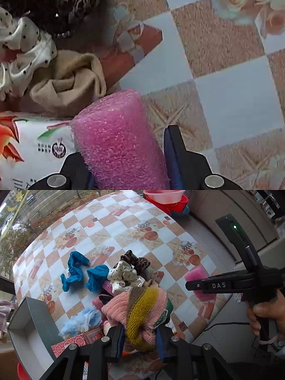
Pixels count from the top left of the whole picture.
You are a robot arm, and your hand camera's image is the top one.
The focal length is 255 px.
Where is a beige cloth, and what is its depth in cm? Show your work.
Pixel: (67, 86)
Endpoints: (42, 107), (97, 58)
Span in the image = √((97 - 42)² + (107 - 58)²) = 74 px
Physical span ≈ 6.1 cm
Distance from the camera = focal length × physical span / span in the image = 255 × 6.1 / 74 = 21.0 cm
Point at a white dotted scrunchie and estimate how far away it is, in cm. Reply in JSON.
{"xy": [9, 49], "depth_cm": 19.4}
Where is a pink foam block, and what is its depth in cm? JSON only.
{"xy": [129, 165], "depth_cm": 8.2}
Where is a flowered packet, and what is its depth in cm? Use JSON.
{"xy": [9, 152], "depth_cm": 20.1}
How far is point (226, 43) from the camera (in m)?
0.205
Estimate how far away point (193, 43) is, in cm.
21.4
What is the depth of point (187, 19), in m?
0.215
